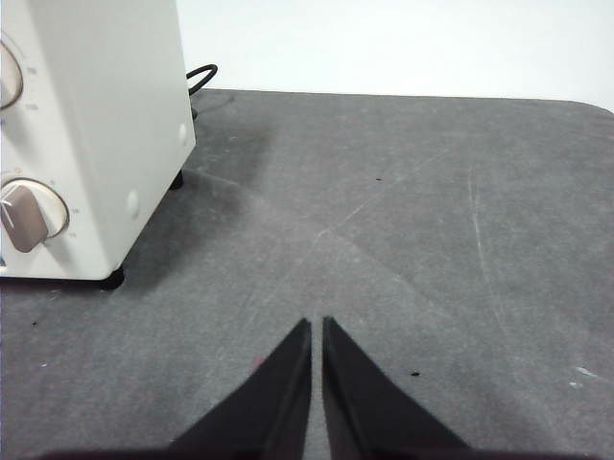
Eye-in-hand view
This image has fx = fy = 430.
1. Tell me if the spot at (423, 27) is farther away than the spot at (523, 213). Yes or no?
yes
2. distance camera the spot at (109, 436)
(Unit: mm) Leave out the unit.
212
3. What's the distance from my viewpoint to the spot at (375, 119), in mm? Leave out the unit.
592
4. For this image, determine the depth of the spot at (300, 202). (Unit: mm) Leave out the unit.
403
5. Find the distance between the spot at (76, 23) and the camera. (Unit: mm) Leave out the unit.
213
